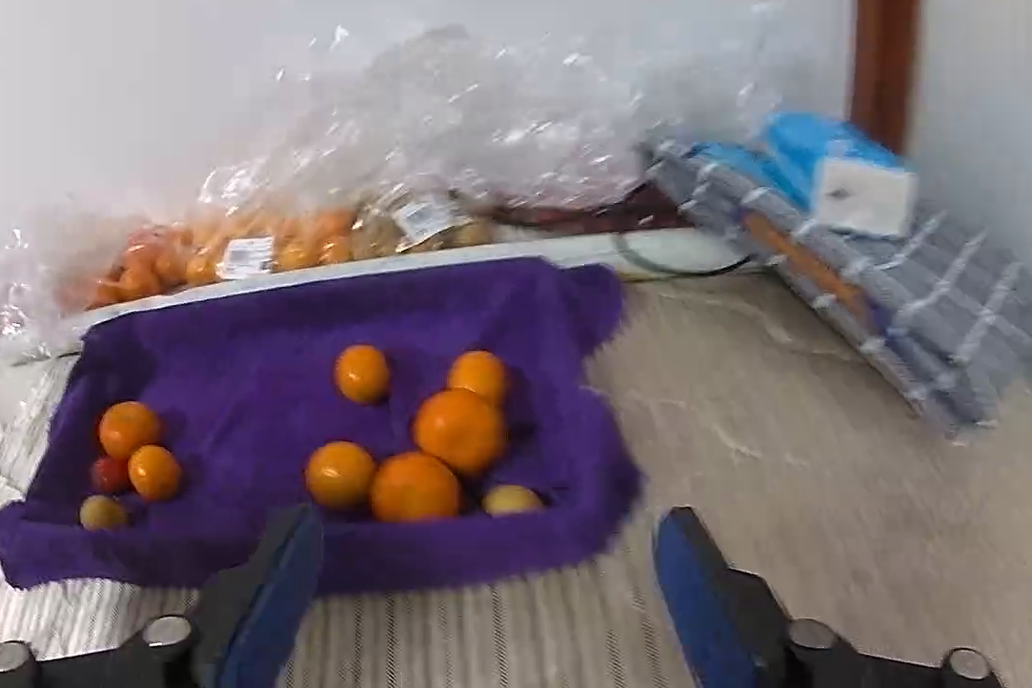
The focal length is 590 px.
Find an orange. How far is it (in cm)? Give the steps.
Location: (411, 487)
Edges: (370, 488), (458, 483)
Apparent size = √((458 − 370)² + (488 − 483)²) = 88 px
True size ≈ 4.1 cm
Depth = focal length × true size / apparent size = 590 × 4.1 / 88 = 27.5 cm
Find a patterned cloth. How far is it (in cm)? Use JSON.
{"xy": [935, 306], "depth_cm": 29.7}
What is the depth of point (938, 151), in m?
0.440
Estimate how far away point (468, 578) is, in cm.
25.4
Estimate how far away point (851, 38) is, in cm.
47.5
